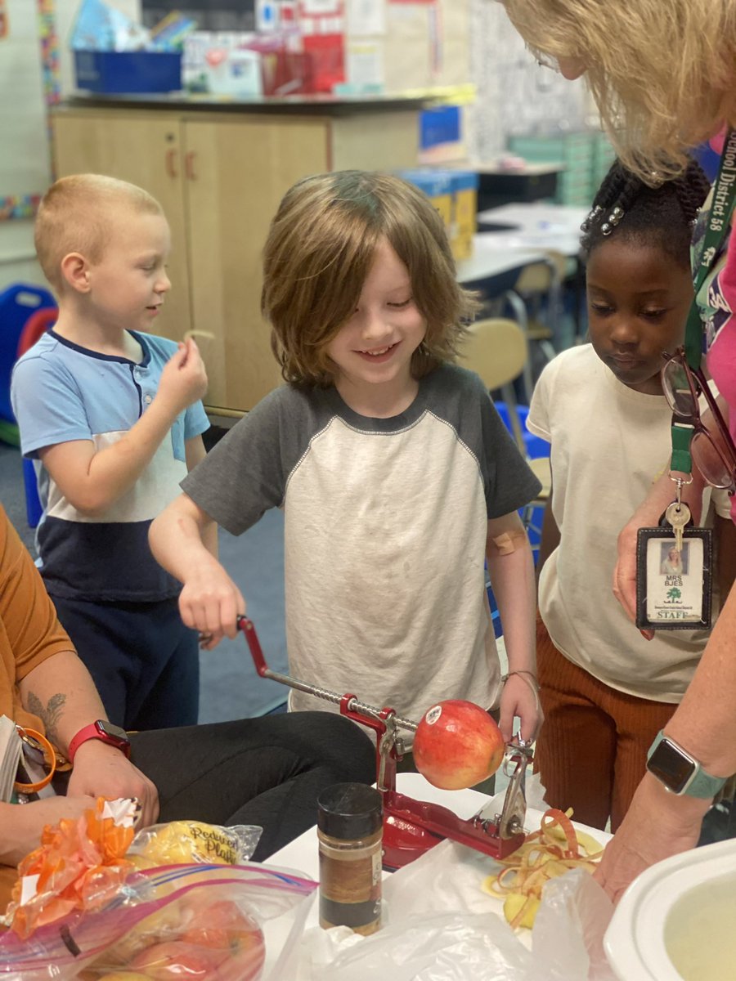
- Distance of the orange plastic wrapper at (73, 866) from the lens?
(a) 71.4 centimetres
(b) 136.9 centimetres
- (b)
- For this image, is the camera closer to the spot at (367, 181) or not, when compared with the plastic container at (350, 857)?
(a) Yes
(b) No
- (b)
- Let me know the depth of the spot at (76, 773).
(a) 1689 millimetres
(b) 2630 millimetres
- (a)
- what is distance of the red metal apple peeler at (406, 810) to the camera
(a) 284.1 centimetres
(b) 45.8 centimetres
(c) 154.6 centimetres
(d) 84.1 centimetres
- (c)
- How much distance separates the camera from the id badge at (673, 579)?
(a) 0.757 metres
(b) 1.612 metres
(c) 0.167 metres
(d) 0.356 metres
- (b)
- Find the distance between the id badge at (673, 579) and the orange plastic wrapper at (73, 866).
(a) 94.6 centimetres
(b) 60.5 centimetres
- (b)
